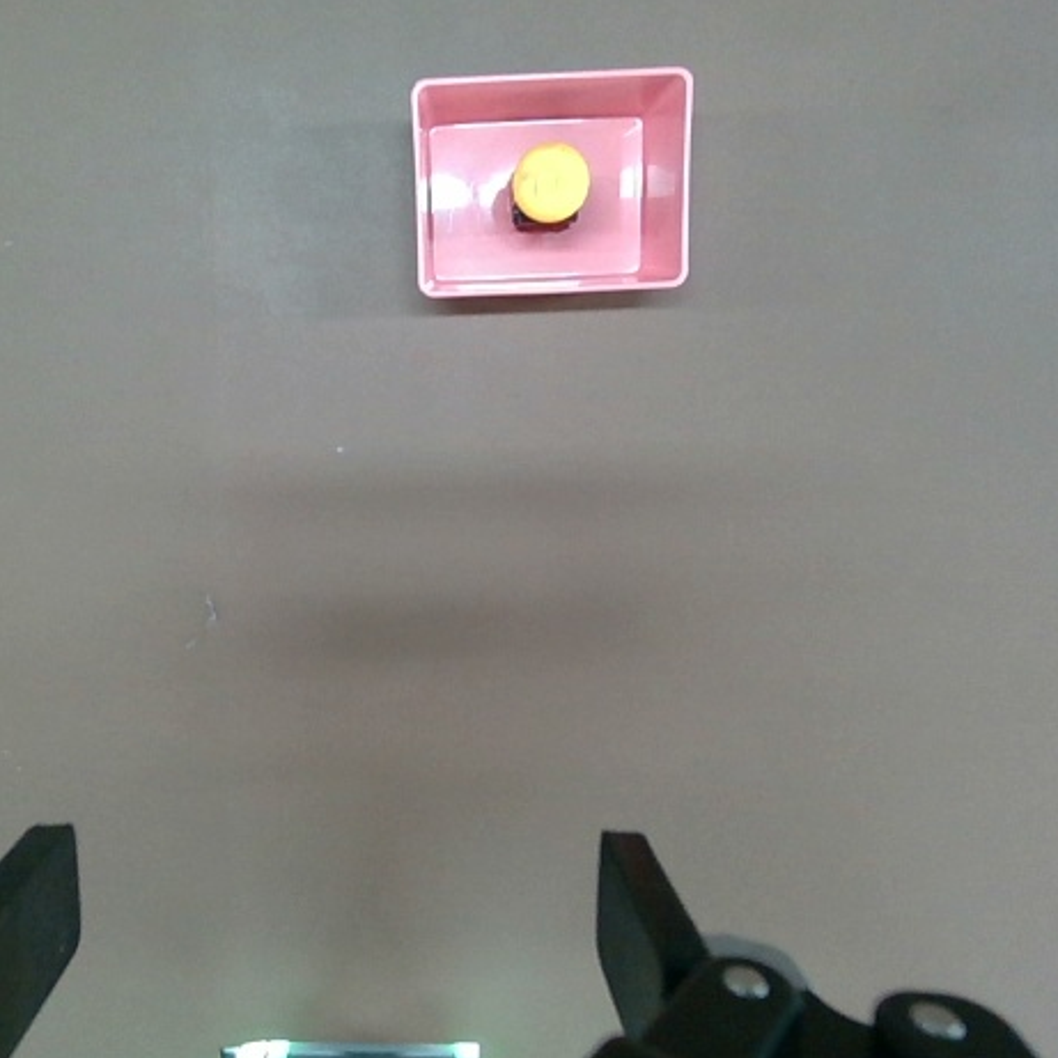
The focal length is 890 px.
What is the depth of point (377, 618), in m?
0.593
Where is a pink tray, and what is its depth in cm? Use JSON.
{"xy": [625, 115], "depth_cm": 51.3}
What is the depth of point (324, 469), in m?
0.569
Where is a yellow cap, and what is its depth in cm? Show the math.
Pixel: (549, 182)
Edge pixels: (550, 143), (550, 223)
Size in the image = 223 - 143 = 80 px
Physical size ≈ 3.9 cm
Depth = focal length · physical size / size in the image = 890 · 3.9 / 80 = 43.4 cm
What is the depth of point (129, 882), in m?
0.643
